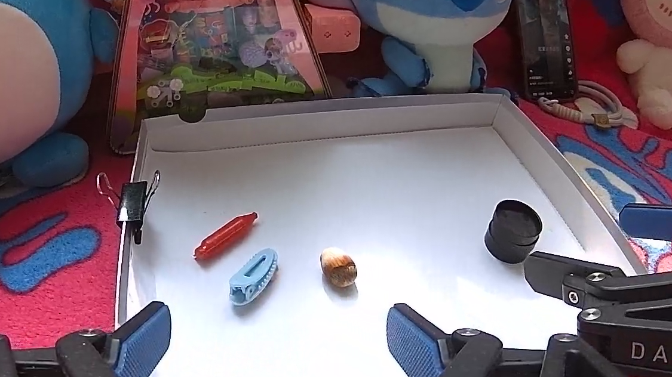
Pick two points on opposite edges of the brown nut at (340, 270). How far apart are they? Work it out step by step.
Physical size ≈ 2.4 cm
Edges: (328, 247), (348, 286)
Apparent size = √((348 - 328)² + (286 - 247)²) = 44 px
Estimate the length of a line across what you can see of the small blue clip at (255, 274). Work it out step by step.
Physical size ≈ 3.7 cm
Edges: (230, 300), (277, 254)
Apparent size = √((277 - 230)² + (300 - 254)²) = 66 px
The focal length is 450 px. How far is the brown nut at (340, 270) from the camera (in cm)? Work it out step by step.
Depth = focal length · physical size / apparent size = 450 · 2.4 / 44 = 24.5 cm
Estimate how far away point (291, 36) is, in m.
0.296
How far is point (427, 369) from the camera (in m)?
0.106
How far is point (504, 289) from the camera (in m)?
0.241
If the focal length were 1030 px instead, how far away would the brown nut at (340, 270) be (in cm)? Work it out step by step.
Depth = focal length · physical size / apparent size = 1030 · 2.4 / 44 = 56.2 cm
